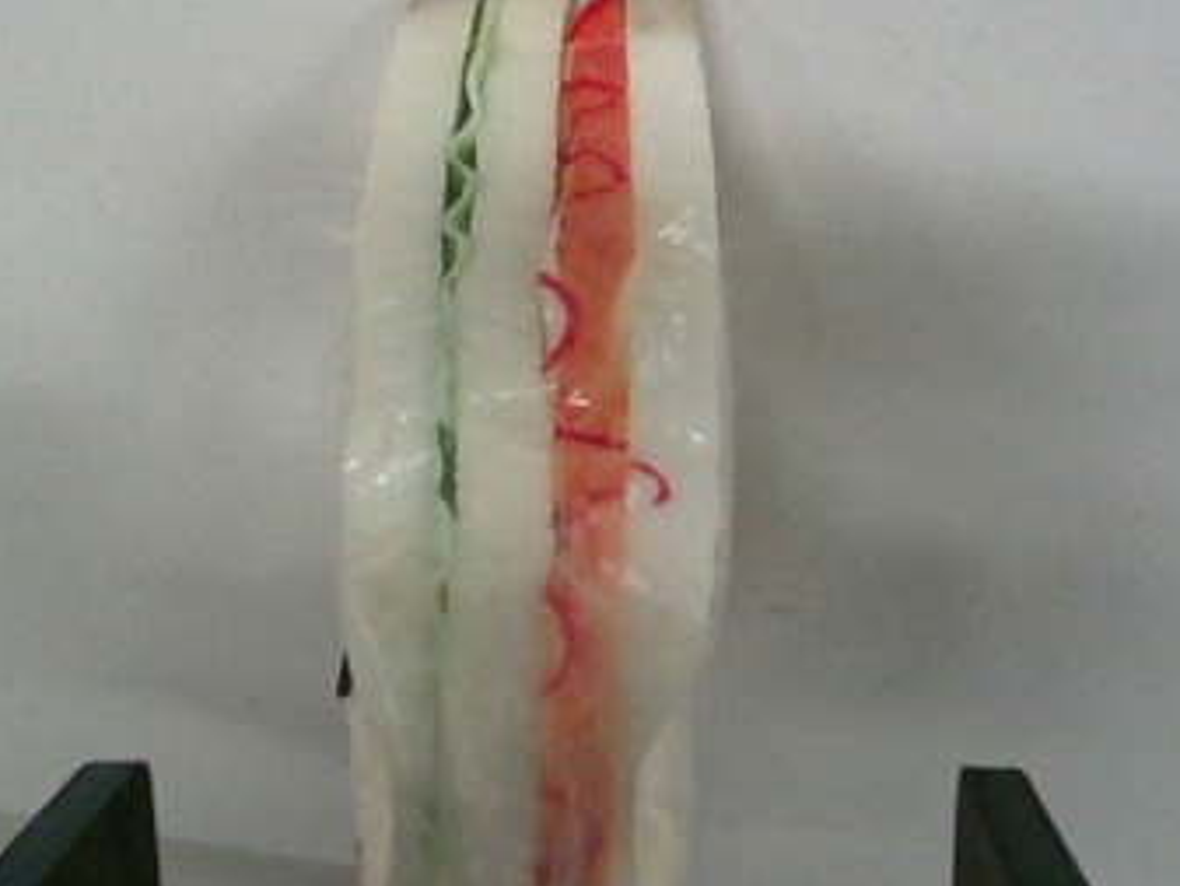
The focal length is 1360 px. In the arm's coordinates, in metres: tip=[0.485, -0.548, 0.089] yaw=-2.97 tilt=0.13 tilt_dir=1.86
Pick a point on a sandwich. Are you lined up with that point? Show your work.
Sandwich: at (533, 702)
Spot straight below the gripper: (567, 785)
Gap right in the picture ≈ -0.003 m
Gap up in the picture ≈ 0.012 m
Picture right, in the arm's axes = (cos(yaw), sin(yaw)) = (cos(-2.97), sin(-2.97)) = (-0.985, -0.171)
Picture up, in the arm's axes = (-sin(yaw), cos(yaw)) = (0.171, -0.985)
Move = gap right × picture right + gap up × picture up = -0.003 × (-0.985, -0.171) + 0.012 × (0.171, -0.985) = (0.005, -0.011) m
New position = tip + move = (0.485, -0.548) + (0.005, -0.011) = (0.490, -0.559) m
Length of the move = √(0.005² + (-0.011)²) = 0.012 m
Lined up (within 0.02 m)? 0.012 < 0.02, so yes
